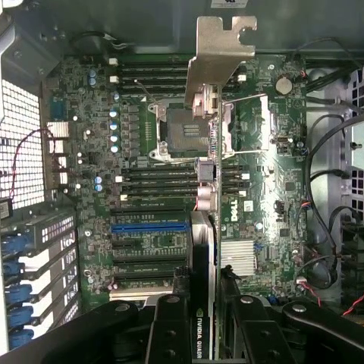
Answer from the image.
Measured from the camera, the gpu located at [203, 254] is 5 inches away.
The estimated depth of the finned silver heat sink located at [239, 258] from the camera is 14 inches.
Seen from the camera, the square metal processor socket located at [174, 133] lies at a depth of 14 inches.
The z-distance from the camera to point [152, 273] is 15 inches.
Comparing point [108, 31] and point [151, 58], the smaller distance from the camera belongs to point [108, 31].
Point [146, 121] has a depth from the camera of 14 inches.
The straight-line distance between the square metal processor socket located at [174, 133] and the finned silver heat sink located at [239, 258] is 7 inches.
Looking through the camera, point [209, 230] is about 5 inches away.
